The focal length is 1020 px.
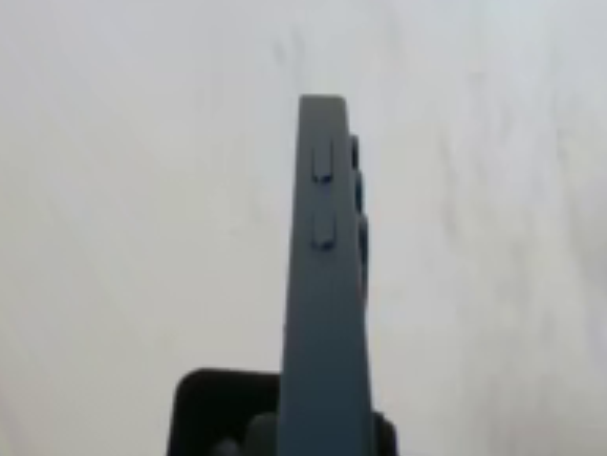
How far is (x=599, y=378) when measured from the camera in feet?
1.672

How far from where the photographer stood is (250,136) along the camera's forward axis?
1.361ft

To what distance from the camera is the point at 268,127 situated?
41.4 centimetres

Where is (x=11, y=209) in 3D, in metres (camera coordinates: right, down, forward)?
(-0.117, -0.007, 0.417)

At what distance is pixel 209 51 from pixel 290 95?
0.120ft

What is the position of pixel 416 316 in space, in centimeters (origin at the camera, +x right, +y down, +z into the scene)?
(5.3, 4.2, 47.2)

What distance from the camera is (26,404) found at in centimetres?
46.7

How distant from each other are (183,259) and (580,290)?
0.187 meters

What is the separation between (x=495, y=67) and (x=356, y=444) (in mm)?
339

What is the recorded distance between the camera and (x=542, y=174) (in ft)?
1.453

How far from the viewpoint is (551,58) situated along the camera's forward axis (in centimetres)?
41.6

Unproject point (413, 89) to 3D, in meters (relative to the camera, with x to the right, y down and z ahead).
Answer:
(0.045, -0.054, 0.414)

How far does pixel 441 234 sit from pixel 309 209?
322 mm

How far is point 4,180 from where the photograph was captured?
1.346 ft

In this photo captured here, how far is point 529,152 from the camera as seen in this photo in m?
0.437

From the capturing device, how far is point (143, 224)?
16.85 inches
